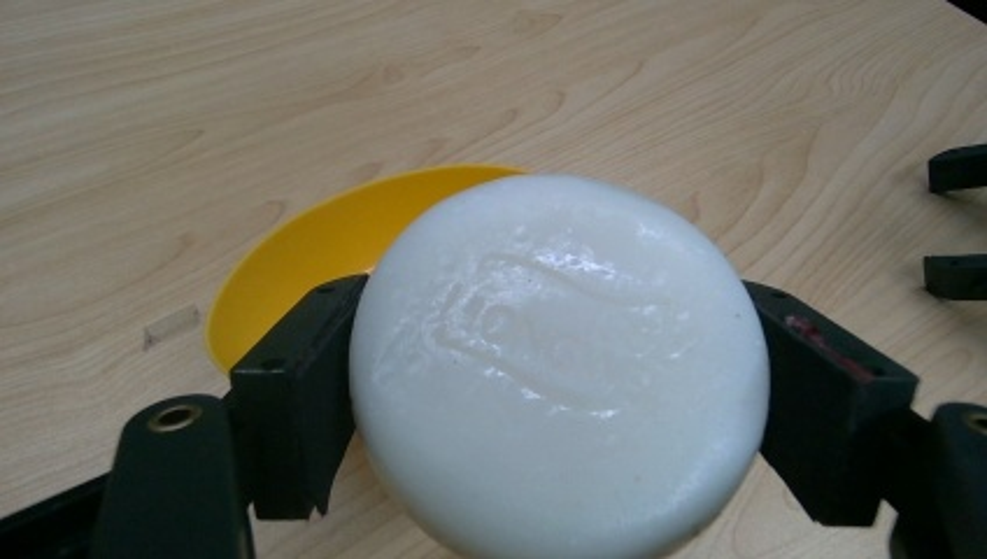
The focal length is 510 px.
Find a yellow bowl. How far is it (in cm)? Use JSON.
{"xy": [303, 255], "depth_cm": 17.2}
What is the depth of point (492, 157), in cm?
26.3
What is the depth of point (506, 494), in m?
0.07
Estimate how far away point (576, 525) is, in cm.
6.3
